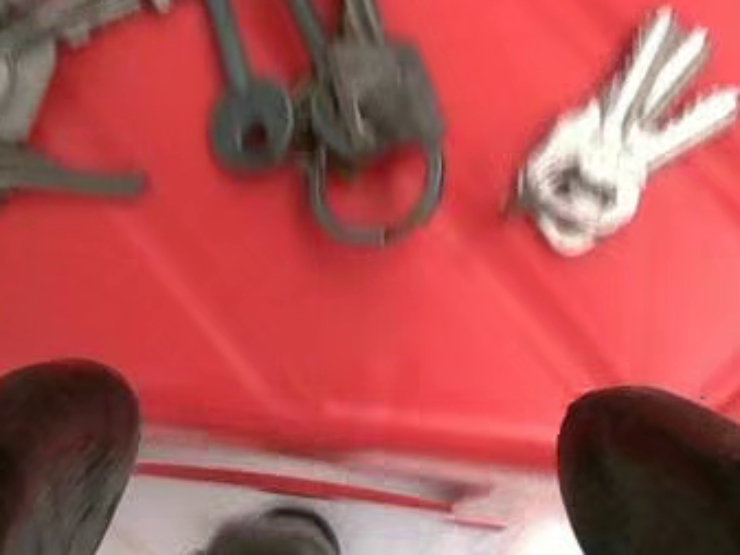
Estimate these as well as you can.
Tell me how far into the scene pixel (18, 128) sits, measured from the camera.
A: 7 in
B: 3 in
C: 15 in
A
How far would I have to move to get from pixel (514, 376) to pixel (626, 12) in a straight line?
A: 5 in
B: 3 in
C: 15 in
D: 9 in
B
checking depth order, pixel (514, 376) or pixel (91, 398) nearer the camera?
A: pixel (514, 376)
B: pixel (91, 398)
B
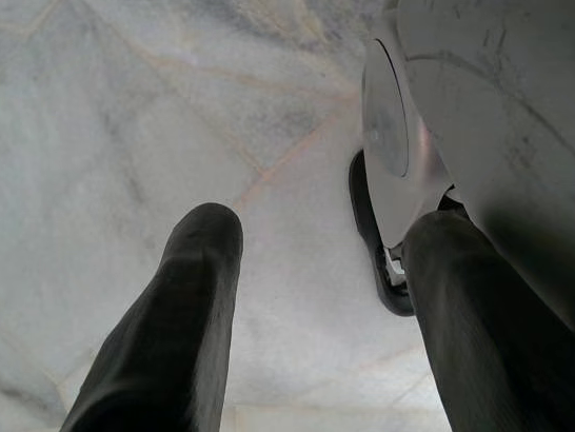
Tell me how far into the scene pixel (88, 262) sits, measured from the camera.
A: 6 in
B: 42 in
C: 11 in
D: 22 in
D
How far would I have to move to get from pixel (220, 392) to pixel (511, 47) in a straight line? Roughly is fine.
3 in
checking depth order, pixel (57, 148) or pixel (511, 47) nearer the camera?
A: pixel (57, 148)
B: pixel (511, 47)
B
